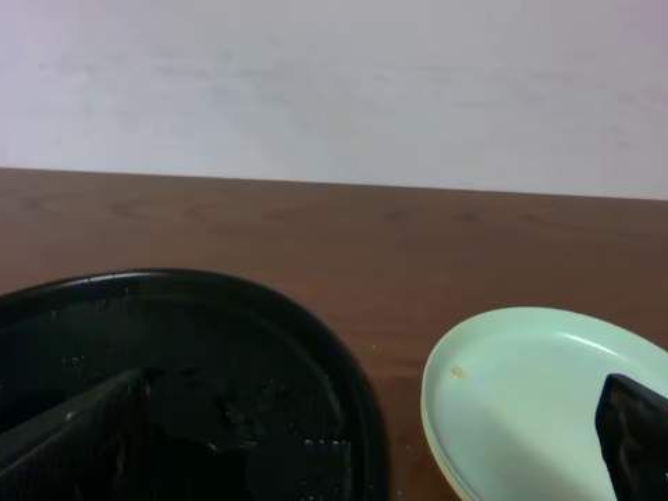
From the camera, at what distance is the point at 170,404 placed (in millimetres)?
302

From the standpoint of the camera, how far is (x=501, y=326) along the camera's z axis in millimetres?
324

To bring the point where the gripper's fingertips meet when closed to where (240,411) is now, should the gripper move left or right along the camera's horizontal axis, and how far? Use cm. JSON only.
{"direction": "left", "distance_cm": 6.7}

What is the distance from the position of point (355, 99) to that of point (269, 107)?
108 mm

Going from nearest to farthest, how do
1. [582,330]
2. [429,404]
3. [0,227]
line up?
[429,404], [582,330], [0,227]

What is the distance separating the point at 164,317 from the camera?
1.217 ft

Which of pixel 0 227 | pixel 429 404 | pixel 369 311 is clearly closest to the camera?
pixel 429 404

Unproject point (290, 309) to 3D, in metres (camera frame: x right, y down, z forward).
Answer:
(-0.034, 0.047, 0.364)

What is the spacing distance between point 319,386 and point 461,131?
0.386 metres

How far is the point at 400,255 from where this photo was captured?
1.503ft

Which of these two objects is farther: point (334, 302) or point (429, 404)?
point (334, 302)

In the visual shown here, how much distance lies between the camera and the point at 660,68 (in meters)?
0.489

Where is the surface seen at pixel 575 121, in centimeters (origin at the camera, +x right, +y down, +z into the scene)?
(29.8, -15.9, 53.3)

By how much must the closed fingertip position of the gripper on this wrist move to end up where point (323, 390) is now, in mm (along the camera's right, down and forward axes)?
(-14, 60, 212)

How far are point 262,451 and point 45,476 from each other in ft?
0.712

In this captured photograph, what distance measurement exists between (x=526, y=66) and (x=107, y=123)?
1.740 ft

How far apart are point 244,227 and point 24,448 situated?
0.454 metres

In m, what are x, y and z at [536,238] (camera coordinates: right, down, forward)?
(0.226, -0.013, 0.486)

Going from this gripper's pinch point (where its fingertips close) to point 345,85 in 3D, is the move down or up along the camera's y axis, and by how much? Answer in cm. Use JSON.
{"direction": "up", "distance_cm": 23.3}

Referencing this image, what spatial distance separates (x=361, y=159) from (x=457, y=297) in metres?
0.262

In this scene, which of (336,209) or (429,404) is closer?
(429,404)

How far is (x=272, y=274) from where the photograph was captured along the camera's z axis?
0.432m

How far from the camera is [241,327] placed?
1.184 ft

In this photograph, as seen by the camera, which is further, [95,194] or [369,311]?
[95,194]

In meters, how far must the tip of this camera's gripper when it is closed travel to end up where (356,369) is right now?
0.229

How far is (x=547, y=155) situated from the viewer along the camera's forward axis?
558 millimetres

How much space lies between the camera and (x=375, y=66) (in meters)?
0.527
